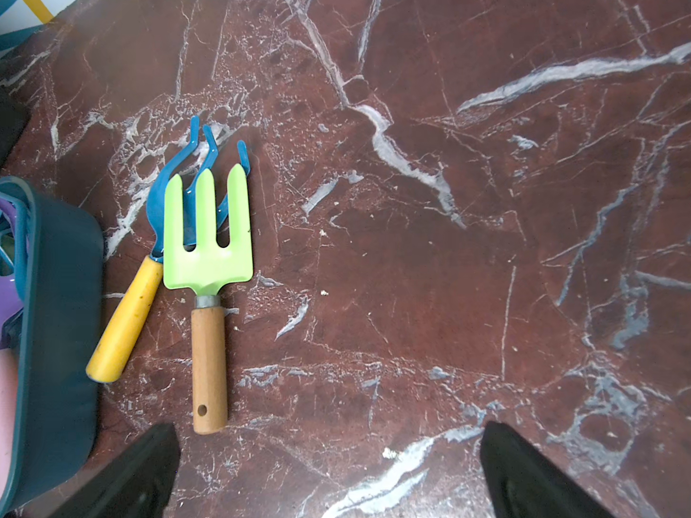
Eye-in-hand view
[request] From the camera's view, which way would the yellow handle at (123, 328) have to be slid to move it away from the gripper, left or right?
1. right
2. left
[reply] 2. left
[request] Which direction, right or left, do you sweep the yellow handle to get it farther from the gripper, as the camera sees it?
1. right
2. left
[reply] 2. left
